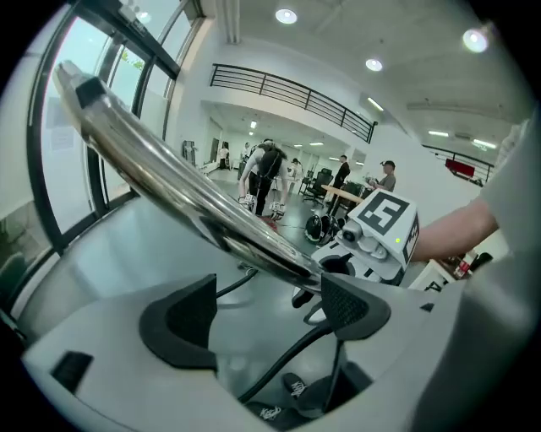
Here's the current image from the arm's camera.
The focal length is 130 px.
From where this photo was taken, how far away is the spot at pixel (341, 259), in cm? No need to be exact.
17 centimeters
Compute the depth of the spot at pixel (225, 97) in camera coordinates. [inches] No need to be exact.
112 inches
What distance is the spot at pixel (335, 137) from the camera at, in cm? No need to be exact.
386 centimeters
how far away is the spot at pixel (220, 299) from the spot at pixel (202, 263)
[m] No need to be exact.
0.40 meters
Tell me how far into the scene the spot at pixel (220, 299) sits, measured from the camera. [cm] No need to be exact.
82 centimeters
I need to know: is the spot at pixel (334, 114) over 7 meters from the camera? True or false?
false
